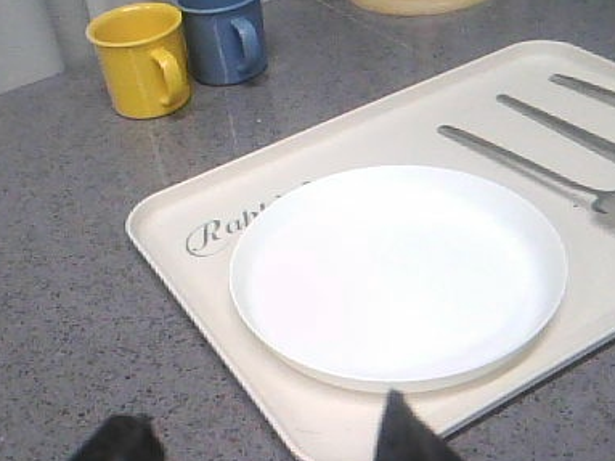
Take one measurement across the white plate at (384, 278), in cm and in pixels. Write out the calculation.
Actual size: about 18.0 cm
Edges: (230, 278), (566, 278)
Size in the image = 566 - 230 = 336 px
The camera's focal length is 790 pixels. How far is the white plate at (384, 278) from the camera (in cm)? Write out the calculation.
Depth = focal length * actual size / size in the image = 790 * 18.0 / 336 = 42.3 cm
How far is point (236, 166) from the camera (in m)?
0.544
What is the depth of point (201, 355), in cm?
42.6
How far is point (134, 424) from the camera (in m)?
0.110
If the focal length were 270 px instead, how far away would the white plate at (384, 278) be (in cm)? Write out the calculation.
Depth = focal length * actual size / size in the image = 270 * 18.0 / 336 = 14.5 cm
